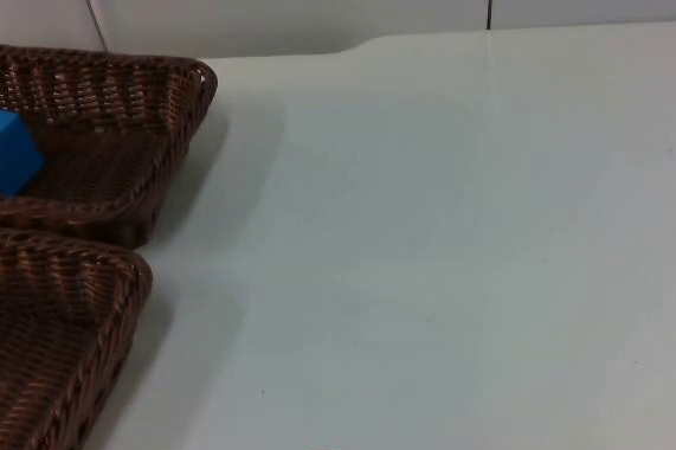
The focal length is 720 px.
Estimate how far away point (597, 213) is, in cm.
55.2
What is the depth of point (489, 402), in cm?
45.2
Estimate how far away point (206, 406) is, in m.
0.464
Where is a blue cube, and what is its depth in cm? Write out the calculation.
Pixel: (21, 160)
Edge pixels: (21, 120), (21, 187)
Size in pixels = 187 - 120 = 67 px
Real size ≈ 5.2 cm
Distance from the camera = focal length × real size / size in pixels = 720 × 5.2 / 67 = 55.9 cm
